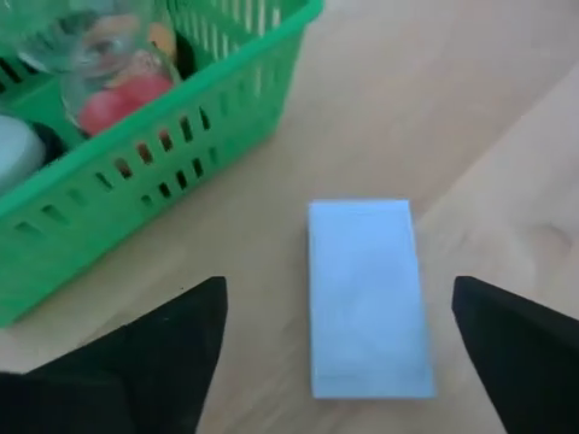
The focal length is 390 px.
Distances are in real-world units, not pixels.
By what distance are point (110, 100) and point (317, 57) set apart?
102 millimetres

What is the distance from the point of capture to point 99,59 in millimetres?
106

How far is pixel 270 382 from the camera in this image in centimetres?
11.8

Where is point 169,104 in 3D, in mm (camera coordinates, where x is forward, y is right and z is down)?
(95, -29, -27)

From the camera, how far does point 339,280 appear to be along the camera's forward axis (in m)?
0.11

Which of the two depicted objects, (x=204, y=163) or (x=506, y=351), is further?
(x=204, y=163)

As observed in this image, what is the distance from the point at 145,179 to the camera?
0.12m

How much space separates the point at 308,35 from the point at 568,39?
0.410 feet

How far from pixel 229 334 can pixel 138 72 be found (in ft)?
0.27

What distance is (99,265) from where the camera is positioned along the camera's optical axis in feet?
0.45

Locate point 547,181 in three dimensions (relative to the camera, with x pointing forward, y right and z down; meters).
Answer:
(0.147, 0.100, -0.014)

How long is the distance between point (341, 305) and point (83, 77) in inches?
3.77

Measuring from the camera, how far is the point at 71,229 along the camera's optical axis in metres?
0.12

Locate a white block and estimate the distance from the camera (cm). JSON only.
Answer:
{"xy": [369, 295], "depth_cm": 11.2}

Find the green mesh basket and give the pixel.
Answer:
(94,181)

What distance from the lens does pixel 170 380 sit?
0.07 meters

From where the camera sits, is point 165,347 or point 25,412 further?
point 165,347

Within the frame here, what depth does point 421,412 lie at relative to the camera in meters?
0.11
